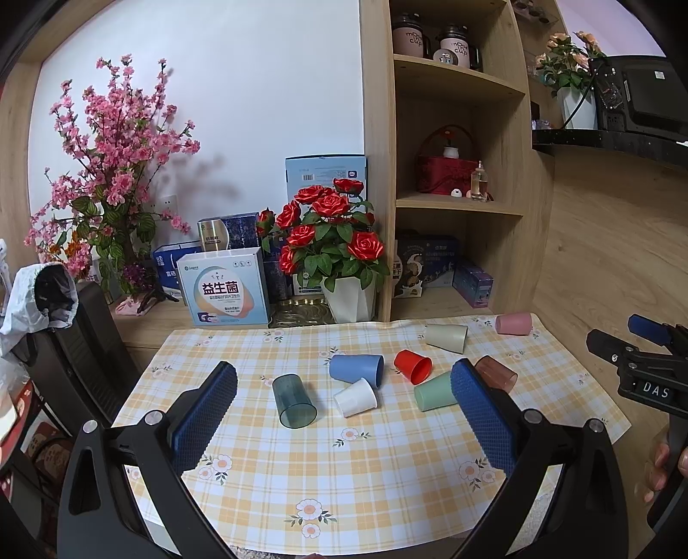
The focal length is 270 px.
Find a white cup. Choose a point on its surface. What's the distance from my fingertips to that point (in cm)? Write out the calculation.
Where the fingertips would meet: at (341, 354), depth ≈ 13.1 cm
White cup: at (357, 398), depth ≈ 45.8 cm
Ahead = object depth - fingertip depth = 45.8 - 13.1 = 32.7 cm
Right of the fingertips ≈ 2.8 cm
Down from the fingertips ≈ 17.4 cm
Total distance = √(ahead² + right² + down²) = √(32.7² + 2.8² + 17.4²) = 37.1 cm
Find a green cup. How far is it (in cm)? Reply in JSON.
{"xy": [433, 394], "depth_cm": 45.3}
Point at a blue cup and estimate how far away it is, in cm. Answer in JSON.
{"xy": [345, 367], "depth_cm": 53.4}
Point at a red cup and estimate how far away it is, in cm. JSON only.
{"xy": [416, 367], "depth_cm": 56.4}
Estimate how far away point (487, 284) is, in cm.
84.0
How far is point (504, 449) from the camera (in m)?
0.062
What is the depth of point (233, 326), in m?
0.818
